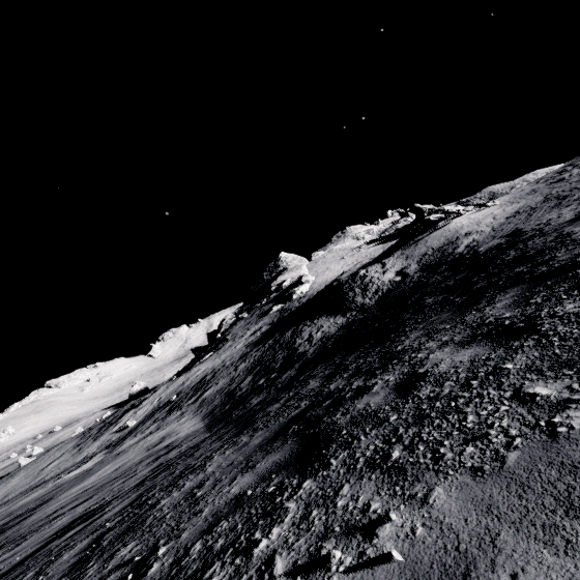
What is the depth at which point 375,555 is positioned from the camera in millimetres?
1240

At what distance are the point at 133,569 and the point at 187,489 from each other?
1.65 metres

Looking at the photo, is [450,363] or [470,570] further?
[450,363]

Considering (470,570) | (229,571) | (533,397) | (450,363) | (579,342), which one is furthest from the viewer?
(450,363)

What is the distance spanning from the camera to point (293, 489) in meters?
2.25

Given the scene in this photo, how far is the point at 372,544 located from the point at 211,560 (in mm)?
1104

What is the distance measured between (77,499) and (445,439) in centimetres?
1216

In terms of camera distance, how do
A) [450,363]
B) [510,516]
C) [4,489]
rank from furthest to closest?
[4,489]
[450,363]
[510,516]

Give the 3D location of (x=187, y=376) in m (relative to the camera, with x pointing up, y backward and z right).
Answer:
(-9.12, -34.04, -10.65)

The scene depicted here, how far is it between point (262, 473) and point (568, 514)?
2.47 m

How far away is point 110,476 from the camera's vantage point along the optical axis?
1150 cm

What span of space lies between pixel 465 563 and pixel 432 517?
10.7 inches

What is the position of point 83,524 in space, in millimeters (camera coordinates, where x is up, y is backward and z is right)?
(-4193, -5692, -3682)

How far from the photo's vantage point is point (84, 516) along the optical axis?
6759mm

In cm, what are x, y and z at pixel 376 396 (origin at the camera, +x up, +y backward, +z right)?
(-112, -343, 90)

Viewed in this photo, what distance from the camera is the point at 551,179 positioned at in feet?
71.3

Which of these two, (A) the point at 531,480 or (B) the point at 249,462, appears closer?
(A) the point at 531,480

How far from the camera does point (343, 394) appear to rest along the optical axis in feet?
14.7

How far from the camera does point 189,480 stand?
14.7 ft

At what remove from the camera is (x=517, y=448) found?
1.43 meters

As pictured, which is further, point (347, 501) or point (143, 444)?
point (143, 444)

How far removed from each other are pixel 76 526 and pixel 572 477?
786 cm

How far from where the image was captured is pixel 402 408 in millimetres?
2648
